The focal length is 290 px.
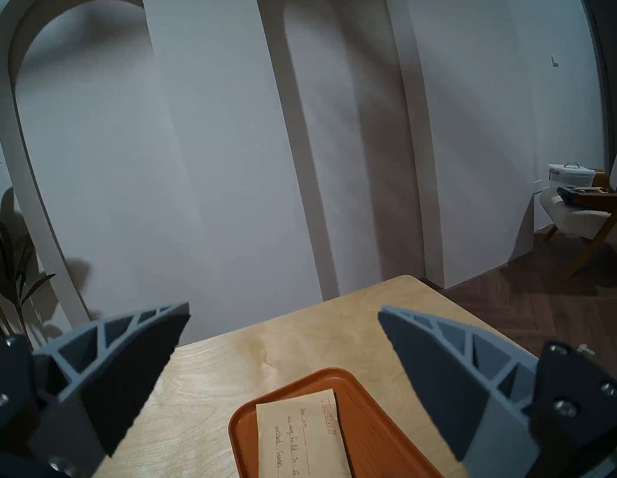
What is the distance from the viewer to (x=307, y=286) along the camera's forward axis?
1.584 meters

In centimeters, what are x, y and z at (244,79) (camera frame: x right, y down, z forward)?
(-28.6, -73.1, 122.2)

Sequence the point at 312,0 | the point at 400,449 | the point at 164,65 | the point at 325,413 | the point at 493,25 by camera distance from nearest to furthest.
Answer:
the point at 400,449 → the point at 325,413 → the point at 164,65 → the point at 312,0 → the point at 493,25

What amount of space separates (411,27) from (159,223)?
5.704ft

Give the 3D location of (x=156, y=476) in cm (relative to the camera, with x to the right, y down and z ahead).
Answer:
(-17.0, 27.8, 27.6)

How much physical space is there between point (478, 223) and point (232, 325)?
164.6 cm

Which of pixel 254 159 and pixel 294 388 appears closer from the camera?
pixel 294 388

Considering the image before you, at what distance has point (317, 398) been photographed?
348 mm

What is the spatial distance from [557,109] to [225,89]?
8.471 ft

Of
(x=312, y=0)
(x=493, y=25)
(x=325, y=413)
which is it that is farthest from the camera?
(x=493, y=25)

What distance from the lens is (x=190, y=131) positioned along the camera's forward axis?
1214 mm

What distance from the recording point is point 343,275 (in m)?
1.833

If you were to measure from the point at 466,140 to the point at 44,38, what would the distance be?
2.393m

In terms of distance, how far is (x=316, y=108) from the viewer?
5.066 ft

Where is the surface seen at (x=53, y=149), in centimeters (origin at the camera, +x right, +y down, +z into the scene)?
(-126.9, -44.1, 117.4)

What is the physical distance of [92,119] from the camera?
1.201m

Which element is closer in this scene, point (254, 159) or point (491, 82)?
point (254, 159)

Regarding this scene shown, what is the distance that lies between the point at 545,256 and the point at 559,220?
1.732 ft

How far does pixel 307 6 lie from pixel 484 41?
1123 mm

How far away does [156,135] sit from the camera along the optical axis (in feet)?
4.305

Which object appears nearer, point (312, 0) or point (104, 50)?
point (104, 50)

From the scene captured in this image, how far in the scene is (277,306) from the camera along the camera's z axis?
5.160 feet

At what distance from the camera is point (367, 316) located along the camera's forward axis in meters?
0.505
